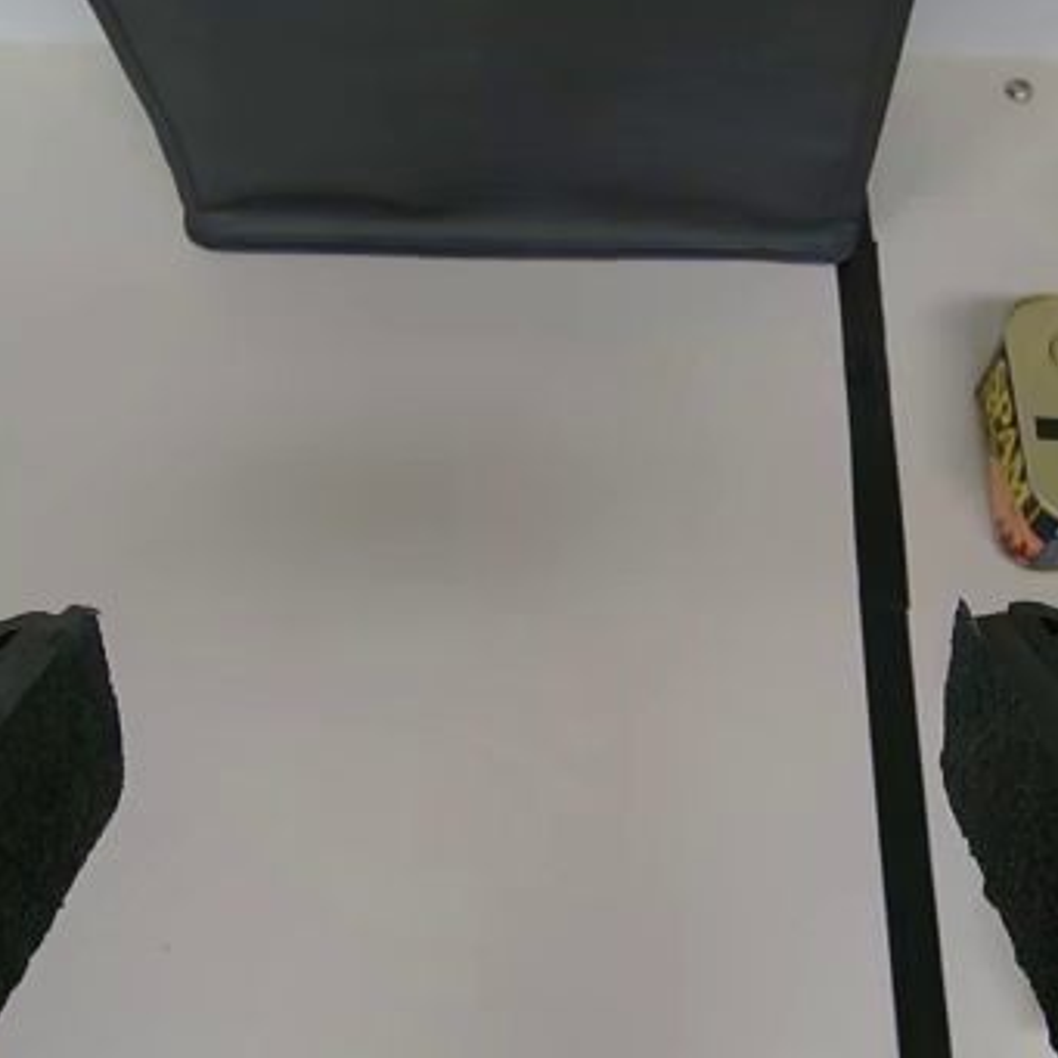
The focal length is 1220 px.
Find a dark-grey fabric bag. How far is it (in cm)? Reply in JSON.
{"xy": [401, 35], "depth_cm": 44.1}
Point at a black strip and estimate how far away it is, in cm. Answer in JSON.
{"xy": [870, 395], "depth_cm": 51.6}
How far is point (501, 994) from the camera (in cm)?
41.2
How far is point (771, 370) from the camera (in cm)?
52.0
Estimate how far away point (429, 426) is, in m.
0.505
